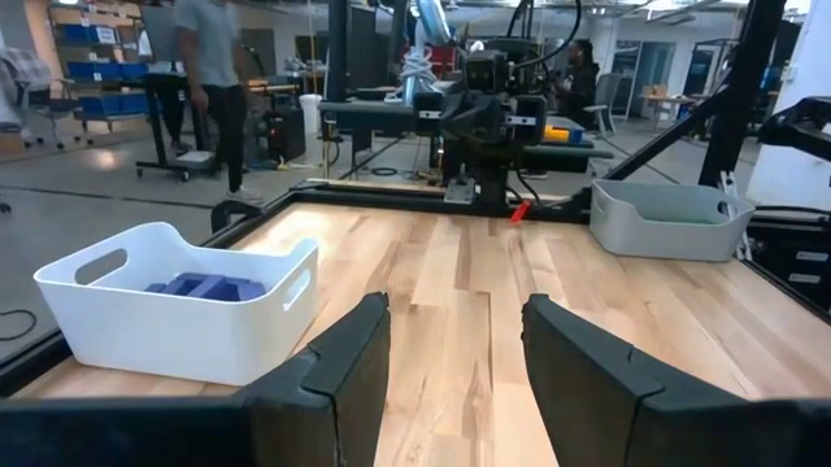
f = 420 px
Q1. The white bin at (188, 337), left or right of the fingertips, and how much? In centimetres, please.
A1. 18.3 cm to the left

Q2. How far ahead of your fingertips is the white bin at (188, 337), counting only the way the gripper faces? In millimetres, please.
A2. 171 mm

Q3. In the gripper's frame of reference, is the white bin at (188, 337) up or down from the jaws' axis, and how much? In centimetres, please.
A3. 12.2 cm down

